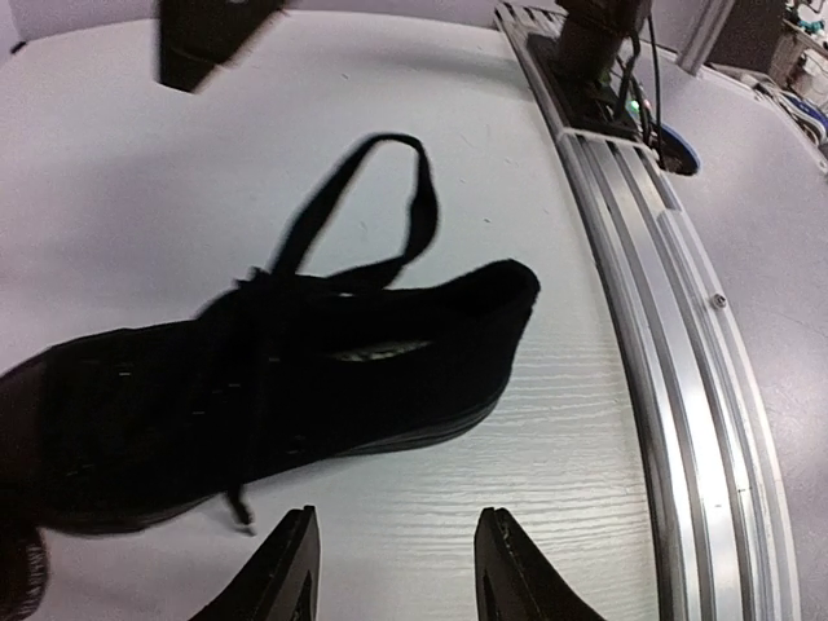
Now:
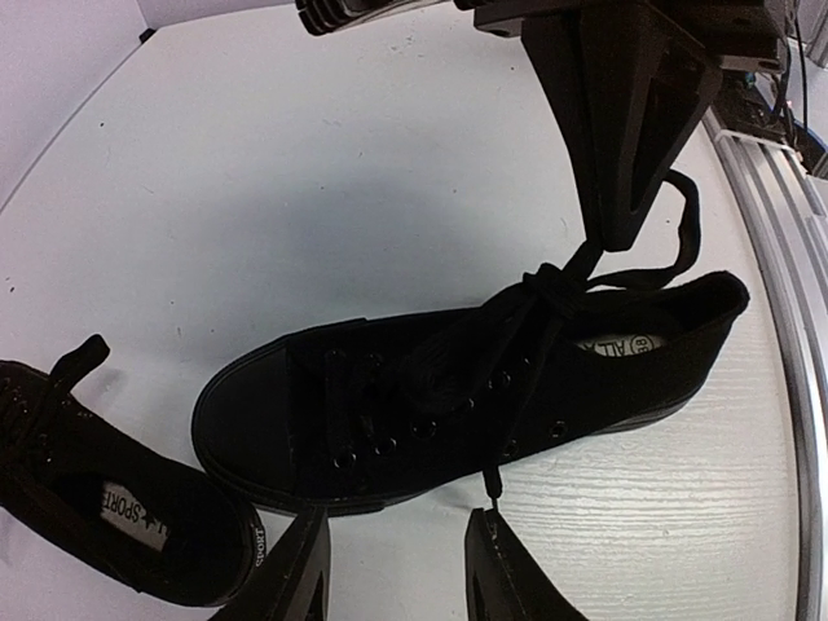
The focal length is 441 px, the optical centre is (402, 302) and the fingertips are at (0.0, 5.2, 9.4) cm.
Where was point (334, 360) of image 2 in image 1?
[86, 369]
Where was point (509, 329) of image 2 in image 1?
[214, 337]
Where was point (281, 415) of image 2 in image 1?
[31, 424]
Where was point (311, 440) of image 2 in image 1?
[53, 449]
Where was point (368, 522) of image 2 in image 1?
[132, 544]
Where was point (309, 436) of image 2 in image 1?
[52, 445]
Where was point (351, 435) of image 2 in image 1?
[84, 445]
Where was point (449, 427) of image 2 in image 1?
[175, 441]
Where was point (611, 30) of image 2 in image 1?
out of view
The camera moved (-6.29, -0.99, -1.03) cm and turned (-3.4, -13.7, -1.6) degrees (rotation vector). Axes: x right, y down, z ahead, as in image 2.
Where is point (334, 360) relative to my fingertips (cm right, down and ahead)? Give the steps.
In image 1: (86, 369)
Lens distortion: too large to triangulate
Depth ≈ 18.1 cm
Right of the camera = (x - centre x) × depth / focal length = (334 - 402) × 18.1 / 441 = -2.8 cm
Down from the camera = (y - centre y) × depth / focal length = (360 - 302) × 18.1 / 441 = 2.4 cm
From the fingertips = (right, down, depth) - fingertips = (-2.8, 2.4, 18.1) - (0.0, 5.2, 9.4) = (-2.8, -2.8, 8.7) cm
Between the fingers? no
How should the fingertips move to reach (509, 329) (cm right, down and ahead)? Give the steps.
In image 1: (214, 337)
Lens distortion: small
Corrected for the turn = (214, 337) rotated by (3.4, 13.7, 1.6) degrees = (329, 306)
Shift in x = 329 - 509 = -180 px
Pixels from centre = 329 - 402 = -73 px
Depth = (focal length × move right - pixels from centre × move ahead) / shift = (441 × (-6.29) - (-73) × (-1.03)) / (-180) = (-2773.89 - 75.19) / (-180) = -2849.08 / (-180) = 15.8 cm
Right of the camera = (x - centre x) × depth / focal length = (509 - 402) × 15.8 / 441 = 3.8 cm
Down from the camera = (y - centre y) × depth / focal length = (329 - 302) × 15.8 / 441 = 1.0 cm
From the fingertips = (right, down, depth) - fingertips = (3.8, 1.0, 15.8) - (0.0, 5.2, 9.4) = (3.8, -4.2, 6.4) cm
Between the fingers? no
